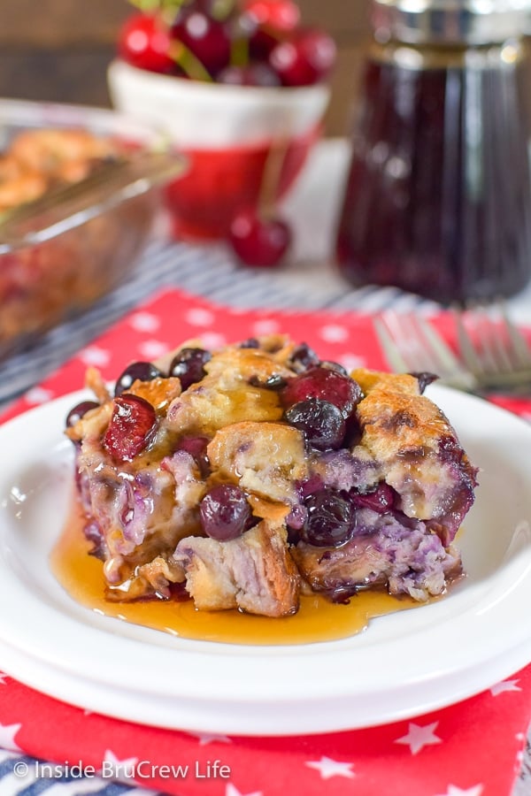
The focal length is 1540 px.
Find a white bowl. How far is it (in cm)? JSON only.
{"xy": [221, 138], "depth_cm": 65.7}
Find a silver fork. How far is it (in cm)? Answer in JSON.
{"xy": [420, 349], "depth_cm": 52.3}
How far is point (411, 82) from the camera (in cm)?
57.2
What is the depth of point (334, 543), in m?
0.379
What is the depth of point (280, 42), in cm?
66.6
